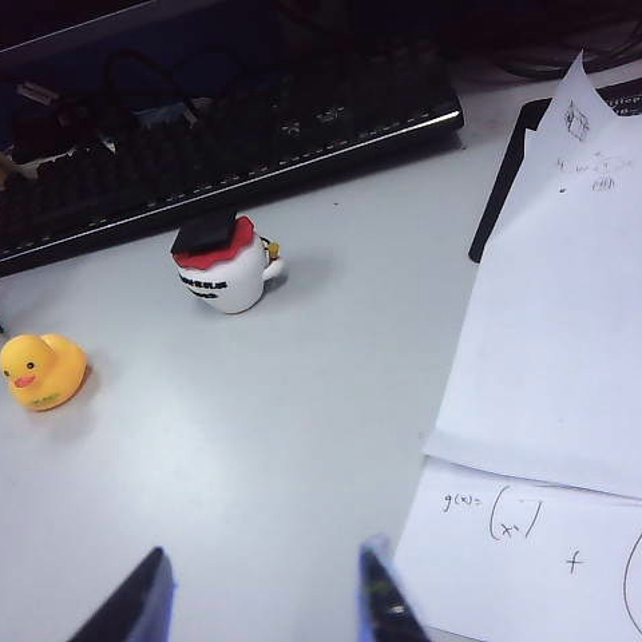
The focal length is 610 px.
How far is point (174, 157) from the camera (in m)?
0.505
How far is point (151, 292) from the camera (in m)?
0.429
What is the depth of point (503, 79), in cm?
53.2
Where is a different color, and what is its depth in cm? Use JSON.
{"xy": [220, 265], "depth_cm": 34.6}
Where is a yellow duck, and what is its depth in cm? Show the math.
Pixel: (42, 371)
Edges: (30, 335), (63, 405)
Apparent size = √((63 - 30)² + (405 - 335)²) = 77 px
Physical size ≈ 4.5 cm
Distance from the camera = focal length × physical size / apparent size = 610 × 4.5 / 77 = 35.6 cm
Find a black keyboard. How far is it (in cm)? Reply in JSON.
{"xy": [220, 133], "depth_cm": 51.2}
